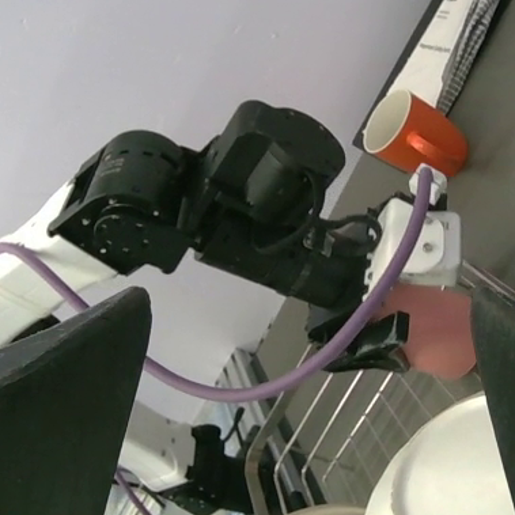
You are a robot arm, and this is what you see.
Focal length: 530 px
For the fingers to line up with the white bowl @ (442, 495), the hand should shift 0.072 m to the right.
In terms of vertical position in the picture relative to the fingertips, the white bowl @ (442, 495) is further down.
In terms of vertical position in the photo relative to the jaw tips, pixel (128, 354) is further down.
